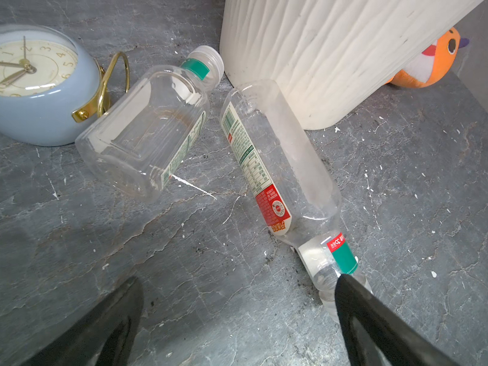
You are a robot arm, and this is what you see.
A person faces the camera. To push the squat bottle at <145, 133> toward the blue clock at <23, 86>, which way should they slide it, their left or right?
Right.

Reading the image from left to right, which do you come to first, the long bottle at <280, 165> or the squat bottle at <145, 133>?
The squat bottle.

To decrease the gap between the long bottle at <280, 165> and the blue clock at <23, 86> by moving only the long bottle at <280, 165>, do I sweep it right or left in the image?
Left.

In image coordinates where y increases downward, which object has the smaller y value: the blue clock at <23, 86> or the long bottle at <280, 165>?
The blue clock.

